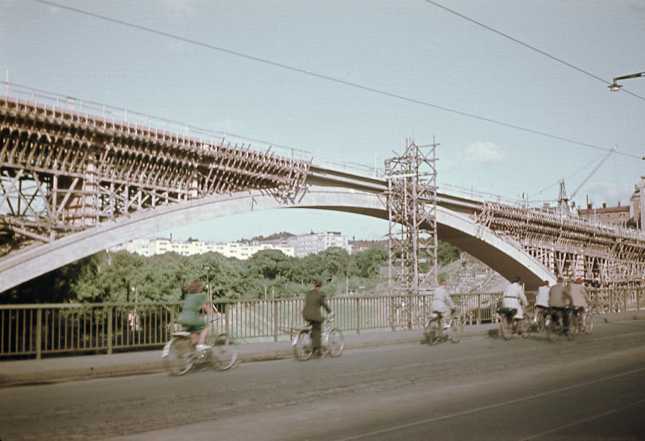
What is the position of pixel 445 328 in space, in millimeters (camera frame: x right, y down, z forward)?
(3531, 3106, 17422)

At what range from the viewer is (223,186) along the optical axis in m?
37.6

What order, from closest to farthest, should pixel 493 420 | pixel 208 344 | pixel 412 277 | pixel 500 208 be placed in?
pixel 493 420 → pixel 208 344 → pixel 412 277 → pixel 500 208

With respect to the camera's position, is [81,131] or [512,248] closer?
[81,131]

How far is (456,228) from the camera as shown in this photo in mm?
55156

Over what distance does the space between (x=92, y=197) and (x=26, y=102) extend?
5.83 m

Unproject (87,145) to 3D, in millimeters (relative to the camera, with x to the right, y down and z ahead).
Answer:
(-11294, -3608, 29250)

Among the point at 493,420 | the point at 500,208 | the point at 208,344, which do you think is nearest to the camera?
the point at 493,420

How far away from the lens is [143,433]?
6301 mm

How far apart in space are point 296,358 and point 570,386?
238 inches

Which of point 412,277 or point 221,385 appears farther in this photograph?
point 412,277

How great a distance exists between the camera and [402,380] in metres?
10.1

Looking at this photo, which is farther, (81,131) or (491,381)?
(81,131)

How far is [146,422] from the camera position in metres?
6.84

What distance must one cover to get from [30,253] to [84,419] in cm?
2283

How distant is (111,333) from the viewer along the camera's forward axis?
13344 millimetres

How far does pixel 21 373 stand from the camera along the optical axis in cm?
1039

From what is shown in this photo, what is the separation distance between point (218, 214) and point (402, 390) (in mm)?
29548

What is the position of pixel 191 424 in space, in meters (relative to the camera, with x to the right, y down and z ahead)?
(-1.45, 2.26, 6.73)

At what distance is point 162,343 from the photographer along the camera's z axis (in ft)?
46.6

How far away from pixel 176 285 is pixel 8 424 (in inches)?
2239

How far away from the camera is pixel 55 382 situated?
10.5 meters

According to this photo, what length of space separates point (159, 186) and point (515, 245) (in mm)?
38840
